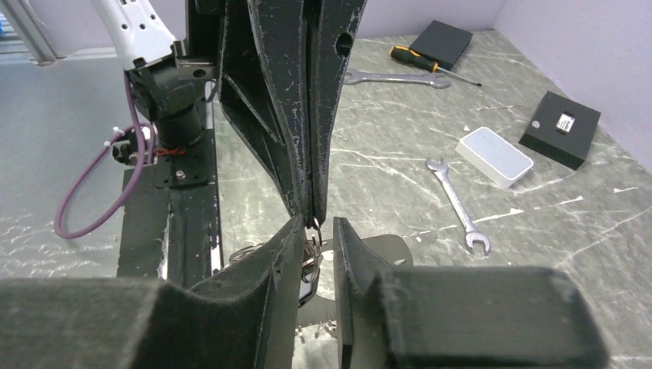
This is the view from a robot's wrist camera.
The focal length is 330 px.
Which of pixel column 461, row 167 and pixel column 365, row 267 is the camera farther from? -> pixel column 461, row 167
How far off is pixel column 357, row 84 from whoever took this picture (cm)? -> 65.7
What's the depth to pixel column 597, row 147 (cm)? -> 59.5
please estimate depth for pixel column 515, row 66
Report lengths in cm. -> 74.2
distance from camera to pixel column 573, row 116 (cm)? -> 60.5
how far between pixel column 365, row 267 and pixel column 461, row 167
Report lengths in cm. -> 49.7
